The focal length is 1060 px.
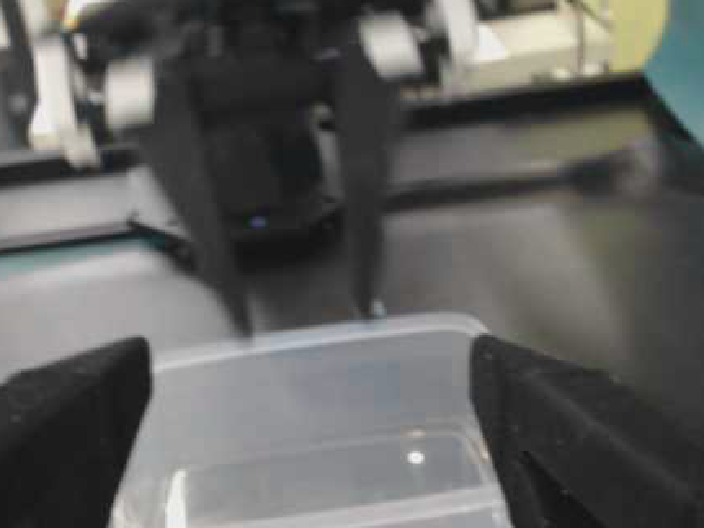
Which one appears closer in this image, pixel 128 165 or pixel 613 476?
pixel 613 476

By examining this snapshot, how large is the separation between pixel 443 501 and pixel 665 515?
1.089 feet

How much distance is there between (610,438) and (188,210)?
26.2cm

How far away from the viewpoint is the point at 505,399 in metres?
0.136

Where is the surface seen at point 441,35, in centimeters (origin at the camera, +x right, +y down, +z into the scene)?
(3.0, -7.8, 36.8)

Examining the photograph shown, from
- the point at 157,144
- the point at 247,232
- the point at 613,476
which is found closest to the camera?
the point at 613,476

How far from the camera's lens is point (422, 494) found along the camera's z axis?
0.521 metres

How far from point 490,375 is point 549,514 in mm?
22

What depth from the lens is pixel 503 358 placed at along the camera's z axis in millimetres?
138

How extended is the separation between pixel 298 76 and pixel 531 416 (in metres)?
0.259

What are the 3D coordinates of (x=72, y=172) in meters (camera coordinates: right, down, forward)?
(-0.234, -0.077, 0.883)

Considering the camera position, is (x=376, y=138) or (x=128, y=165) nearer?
(x=376, y=138)

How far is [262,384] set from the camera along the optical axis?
20.83 inches

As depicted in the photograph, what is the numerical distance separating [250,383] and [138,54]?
21.2cm

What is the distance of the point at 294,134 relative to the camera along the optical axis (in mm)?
728

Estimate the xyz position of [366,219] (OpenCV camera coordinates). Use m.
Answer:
(0.005, -0.015, 0.360)

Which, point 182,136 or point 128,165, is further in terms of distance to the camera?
point 128,165

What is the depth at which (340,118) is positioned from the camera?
0.358 m

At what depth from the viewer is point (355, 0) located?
0.372m

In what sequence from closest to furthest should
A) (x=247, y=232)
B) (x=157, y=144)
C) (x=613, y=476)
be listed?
(x=613, y=476)
(x=157, y=144)
(x=247, y=232)

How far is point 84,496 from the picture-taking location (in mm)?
128

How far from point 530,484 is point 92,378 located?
0.055m

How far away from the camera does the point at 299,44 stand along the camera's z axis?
368 millimetres
